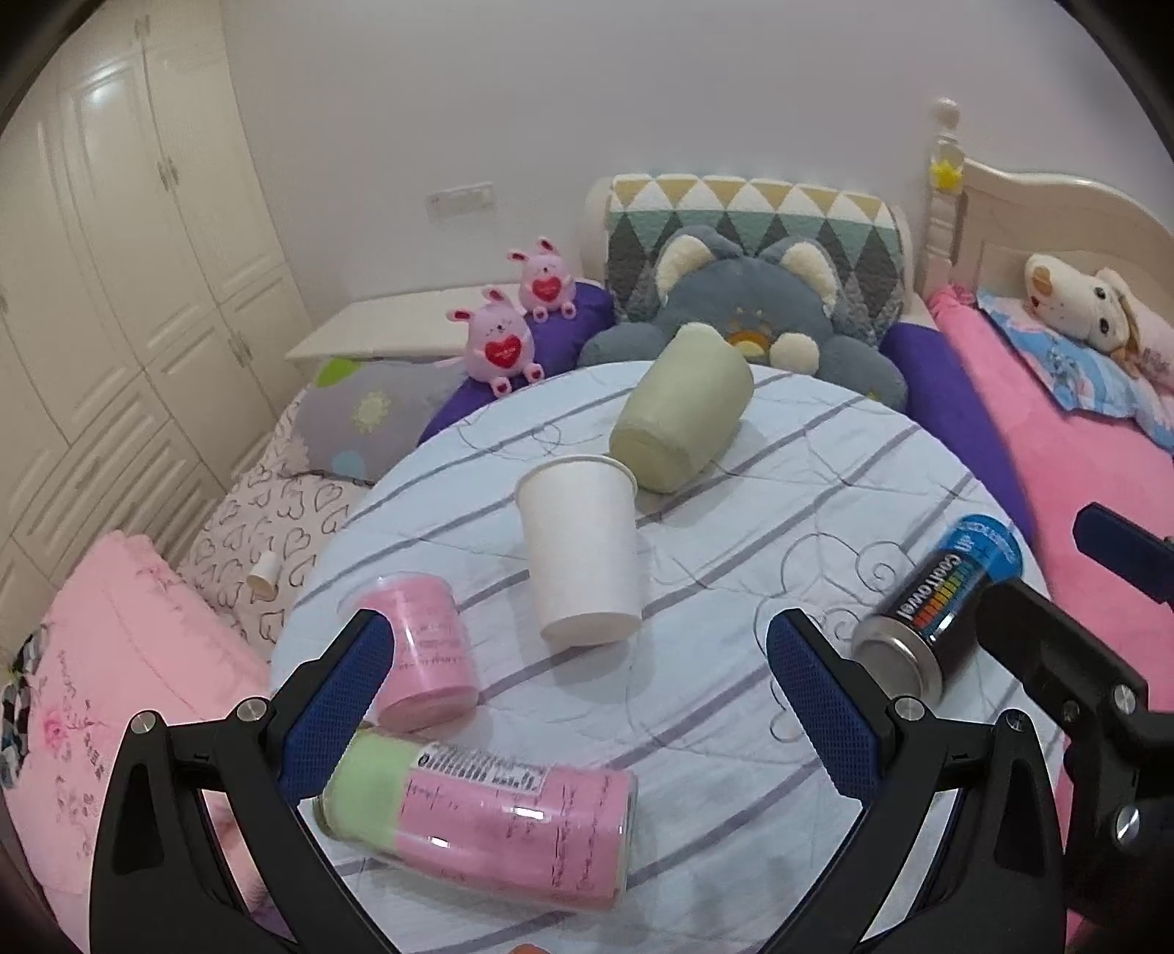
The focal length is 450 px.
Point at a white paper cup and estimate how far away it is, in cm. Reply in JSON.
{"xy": [577, 501], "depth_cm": 23.5}
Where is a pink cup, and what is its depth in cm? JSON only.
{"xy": [430, 687], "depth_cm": 18.8}
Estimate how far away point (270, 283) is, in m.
1.423
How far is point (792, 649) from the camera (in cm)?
9.3
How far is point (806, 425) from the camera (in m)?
0.338
